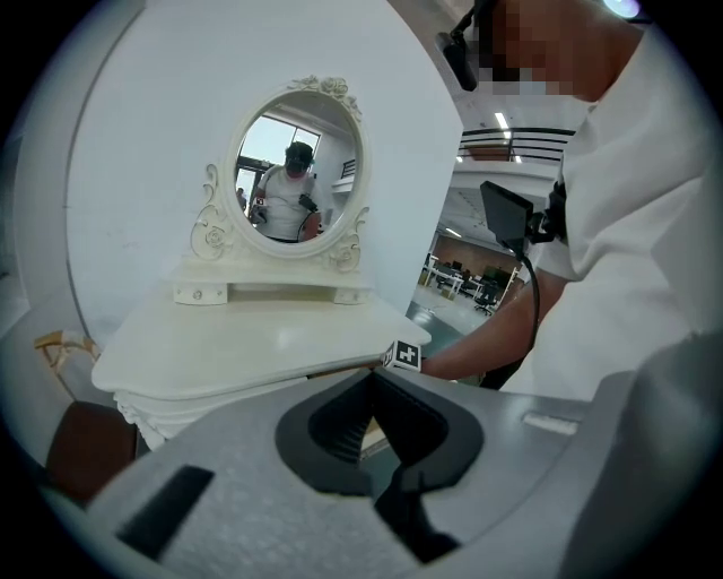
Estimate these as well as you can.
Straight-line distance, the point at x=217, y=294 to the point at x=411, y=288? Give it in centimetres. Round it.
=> 119
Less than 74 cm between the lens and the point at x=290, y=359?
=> Yep.
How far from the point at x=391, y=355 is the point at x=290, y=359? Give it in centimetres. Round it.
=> 24
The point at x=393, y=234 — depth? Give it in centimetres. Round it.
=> 93
